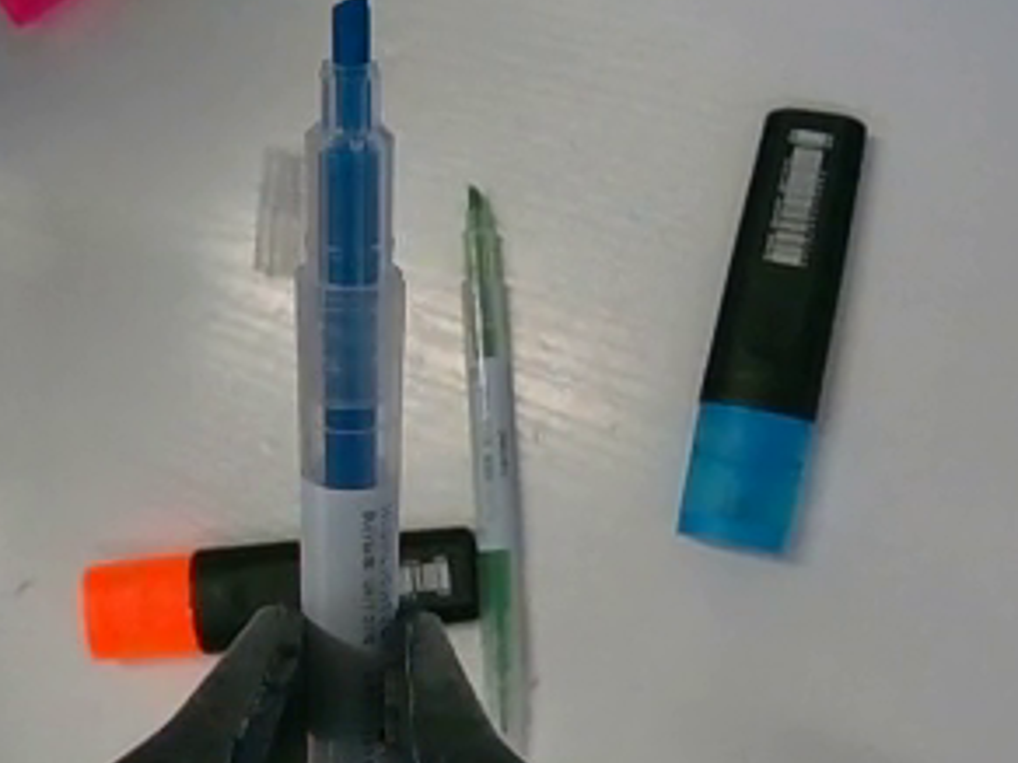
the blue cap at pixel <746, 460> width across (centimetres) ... 2.6
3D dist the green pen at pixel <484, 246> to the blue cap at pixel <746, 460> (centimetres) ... 8.7
